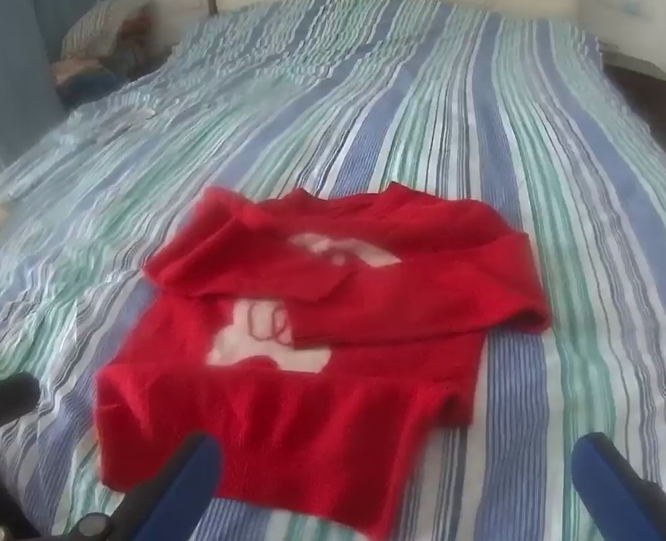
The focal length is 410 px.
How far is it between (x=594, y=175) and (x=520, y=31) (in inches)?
40.62

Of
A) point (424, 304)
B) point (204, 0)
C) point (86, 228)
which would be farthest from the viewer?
point (204, 0)

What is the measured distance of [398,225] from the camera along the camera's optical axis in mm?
463

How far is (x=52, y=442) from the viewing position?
31.0 cm

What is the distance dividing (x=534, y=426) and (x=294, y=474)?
192 millimetres

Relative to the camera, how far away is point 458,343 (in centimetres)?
34.9

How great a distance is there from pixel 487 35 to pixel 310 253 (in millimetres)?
1229

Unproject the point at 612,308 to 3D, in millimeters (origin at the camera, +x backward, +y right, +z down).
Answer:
(-351, 283, 33)

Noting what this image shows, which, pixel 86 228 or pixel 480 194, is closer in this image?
pixel 480 194

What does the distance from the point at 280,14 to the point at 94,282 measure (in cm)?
146.9

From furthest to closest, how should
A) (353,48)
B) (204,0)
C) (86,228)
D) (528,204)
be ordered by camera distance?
(204,0)
(353,48)
(86,228)
(528,204)

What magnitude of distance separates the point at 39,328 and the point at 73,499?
0.860ft

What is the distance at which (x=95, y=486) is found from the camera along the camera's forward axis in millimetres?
280

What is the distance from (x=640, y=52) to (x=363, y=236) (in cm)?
187.2

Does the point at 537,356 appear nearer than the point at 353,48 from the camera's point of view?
Yes

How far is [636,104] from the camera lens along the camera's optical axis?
1213mm

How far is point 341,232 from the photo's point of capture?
469mm

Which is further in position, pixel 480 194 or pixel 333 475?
pixel 480 194

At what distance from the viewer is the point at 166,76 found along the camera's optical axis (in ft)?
4.593

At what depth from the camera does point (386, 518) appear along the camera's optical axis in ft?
0.800

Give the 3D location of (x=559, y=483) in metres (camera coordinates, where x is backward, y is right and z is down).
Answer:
(-0.243, 0.166, 0.157)

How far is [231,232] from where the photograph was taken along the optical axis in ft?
1.521

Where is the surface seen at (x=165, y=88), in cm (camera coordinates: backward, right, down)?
(-126.0, -59.9, -64.0)
